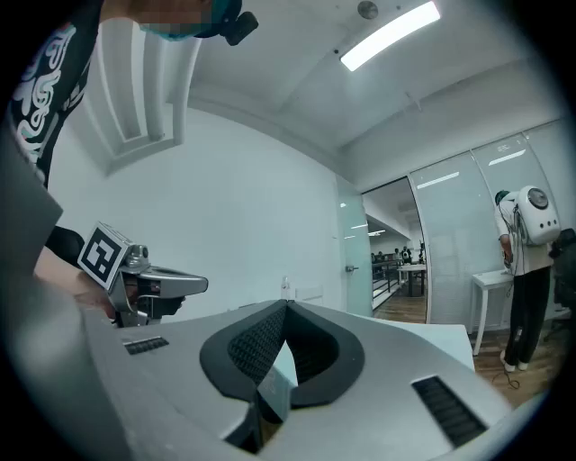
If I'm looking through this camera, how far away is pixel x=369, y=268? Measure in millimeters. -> approximately 1868 millimeters
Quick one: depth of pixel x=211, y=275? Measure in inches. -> approximately 32.7 inches
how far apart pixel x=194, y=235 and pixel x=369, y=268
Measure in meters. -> approximately 2.232 meters
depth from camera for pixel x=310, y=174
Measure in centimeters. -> approximately 162.9 centimeters
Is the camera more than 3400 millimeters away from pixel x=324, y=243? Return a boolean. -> false
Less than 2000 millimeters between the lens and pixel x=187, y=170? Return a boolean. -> true
